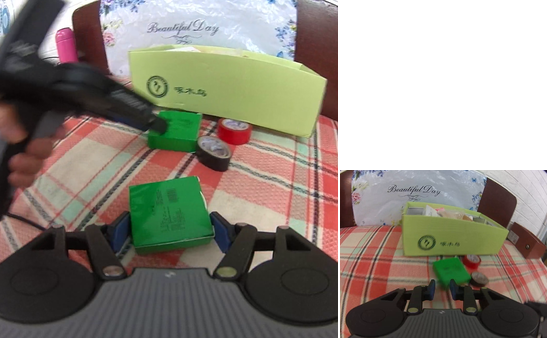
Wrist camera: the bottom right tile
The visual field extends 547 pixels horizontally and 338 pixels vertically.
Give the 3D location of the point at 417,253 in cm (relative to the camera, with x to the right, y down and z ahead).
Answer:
(-5.4, -0.1, 19.8)

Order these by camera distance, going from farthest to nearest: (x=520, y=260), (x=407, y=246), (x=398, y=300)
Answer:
(x=520, y=260), (x=407, y=246), (x=398, y=300)

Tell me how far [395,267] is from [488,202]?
0.390 meters

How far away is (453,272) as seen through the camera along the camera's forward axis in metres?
0.183

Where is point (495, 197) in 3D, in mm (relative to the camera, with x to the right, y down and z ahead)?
(211, -231, 310)

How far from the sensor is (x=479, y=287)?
0.192 metres

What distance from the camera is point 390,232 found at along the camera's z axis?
27.0 cm

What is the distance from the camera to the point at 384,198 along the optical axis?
24.6cm

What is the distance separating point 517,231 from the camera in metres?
0.400

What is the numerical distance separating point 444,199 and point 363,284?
1.083 feet

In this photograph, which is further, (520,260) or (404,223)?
(520,260)

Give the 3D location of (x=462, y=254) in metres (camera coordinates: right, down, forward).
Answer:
(0.046, 0.002, 0.240)

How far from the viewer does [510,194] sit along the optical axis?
0.995 feet

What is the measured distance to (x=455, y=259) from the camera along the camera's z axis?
0.208m

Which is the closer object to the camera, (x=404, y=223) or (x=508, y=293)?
(x=404, y=223)

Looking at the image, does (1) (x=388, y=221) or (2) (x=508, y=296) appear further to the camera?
(1) (x=388, y=221)

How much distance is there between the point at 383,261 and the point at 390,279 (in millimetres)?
49

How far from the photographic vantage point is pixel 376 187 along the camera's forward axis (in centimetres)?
20.9

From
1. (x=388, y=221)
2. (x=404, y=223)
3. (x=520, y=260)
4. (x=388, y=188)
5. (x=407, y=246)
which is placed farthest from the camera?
(x=520, y=260)

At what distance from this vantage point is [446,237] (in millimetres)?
193

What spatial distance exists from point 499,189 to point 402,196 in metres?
0.366

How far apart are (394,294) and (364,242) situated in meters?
0.229

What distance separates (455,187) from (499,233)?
205 millimetres
